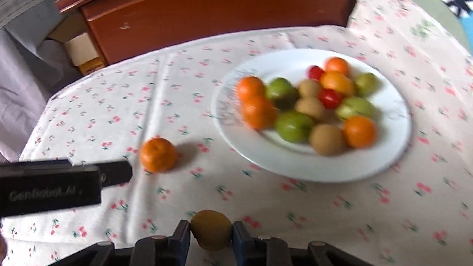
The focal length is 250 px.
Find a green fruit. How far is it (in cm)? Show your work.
Pixel: (293, 126)
Edge pixels: (287, 141), (300, 112)
Size in the image = √((300 − 287)² + (141 − 112)²) = 32 px
Real size ≈ 2.6 cm
Depth = focal length × real size / size in the image = 250 × 2.6 / 32 = 20.3 cm
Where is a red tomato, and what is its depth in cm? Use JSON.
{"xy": [330, 98], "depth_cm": 19.7}
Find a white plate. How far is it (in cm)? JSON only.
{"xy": [297, 161], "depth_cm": 18.9}
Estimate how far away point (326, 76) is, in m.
0.216
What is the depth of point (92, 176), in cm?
12.6
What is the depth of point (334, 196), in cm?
17.3
